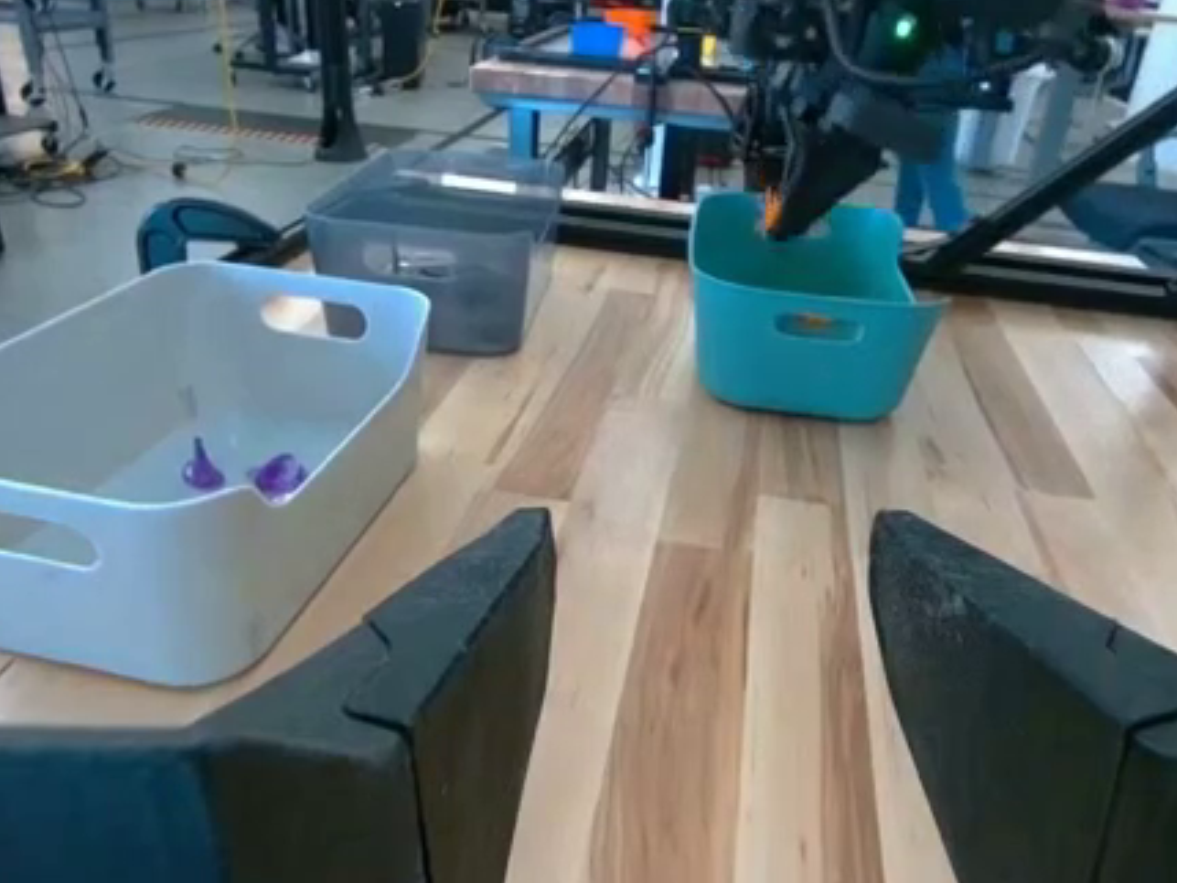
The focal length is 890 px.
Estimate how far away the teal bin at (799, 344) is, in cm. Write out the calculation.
True size ≈ 13.2 cm
Edges: (694, 297), (937, 320)
Size in the image = sqrt((937 - 694)^2 + (320 - 297)^2) = 244 px
Depth = focal length * true size / size in the image = 890 * 13.2 / 244 = 48.1 cm
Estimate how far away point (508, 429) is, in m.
0.482
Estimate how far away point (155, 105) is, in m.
4.860
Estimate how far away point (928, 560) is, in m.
0.089
